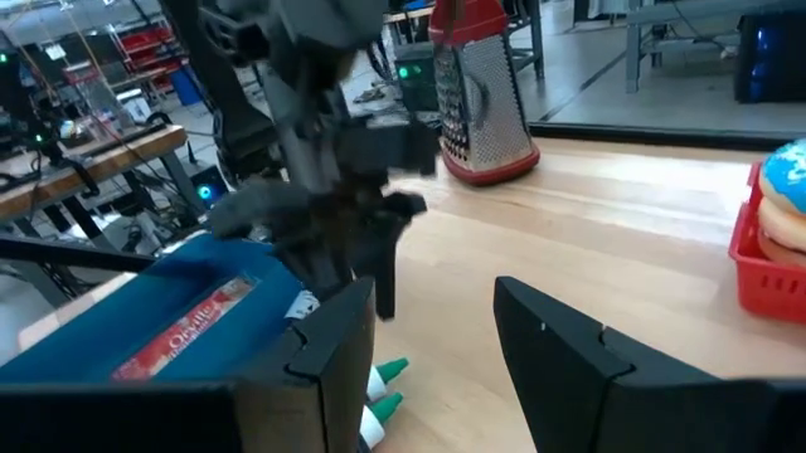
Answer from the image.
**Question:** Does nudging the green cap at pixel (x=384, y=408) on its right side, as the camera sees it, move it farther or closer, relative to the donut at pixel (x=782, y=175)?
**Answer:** farther

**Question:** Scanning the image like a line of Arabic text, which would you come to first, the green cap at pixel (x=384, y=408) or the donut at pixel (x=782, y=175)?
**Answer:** the donut

